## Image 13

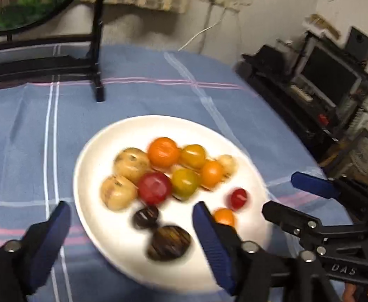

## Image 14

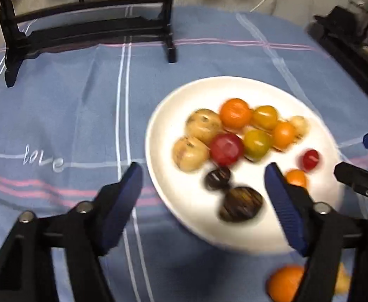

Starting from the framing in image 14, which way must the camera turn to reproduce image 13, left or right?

Right

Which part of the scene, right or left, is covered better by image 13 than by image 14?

Right

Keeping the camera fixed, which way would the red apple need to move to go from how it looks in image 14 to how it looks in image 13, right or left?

Left

